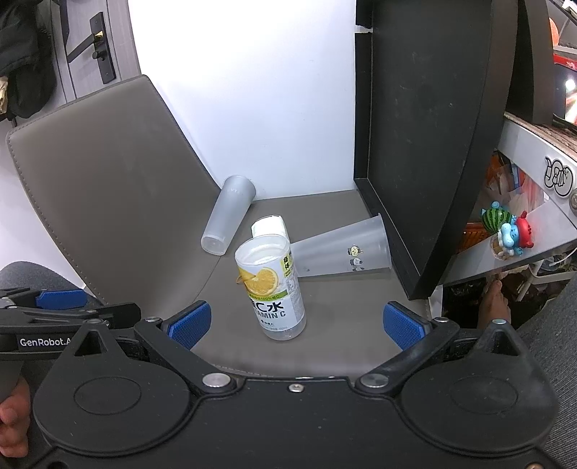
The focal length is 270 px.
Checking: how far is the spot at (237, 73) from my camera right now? approximately 48.1 cm
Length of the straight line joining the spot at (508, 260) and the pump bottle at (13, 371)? I don't see a pump bottle.
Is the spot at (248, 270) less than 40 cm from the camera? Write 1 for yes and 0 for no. 1
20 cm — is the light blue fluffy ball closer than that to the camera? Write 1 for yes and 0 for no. I don't see a light blue fluffy ball.
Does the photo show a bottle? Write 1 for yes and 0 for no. 1
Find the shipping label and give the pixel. I'd need a view that shows the shipping label, and this one doesn't.
